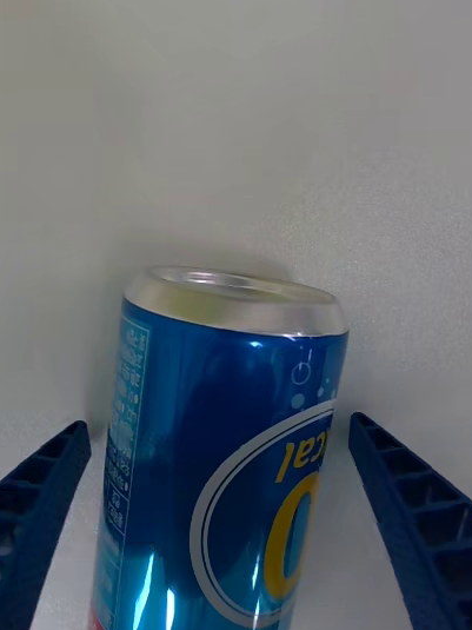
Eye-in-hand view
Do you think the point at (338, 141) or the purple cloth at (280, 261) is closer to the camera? I can't answer that: there isn't a purple cloth in the photo.
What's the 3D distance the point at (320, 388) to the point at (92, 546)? Just about 3.9 inches.
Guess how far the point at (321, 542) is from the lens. Its depth is about 5.7 inches.
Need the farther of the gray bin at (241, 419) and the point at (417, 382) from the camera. I can't spot any gray bin.
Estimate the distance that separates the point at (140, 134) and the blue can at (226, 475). The distance is about 3.6 inches.
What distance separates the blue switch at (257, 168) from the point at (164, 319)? There isn't a blue switch in this view.
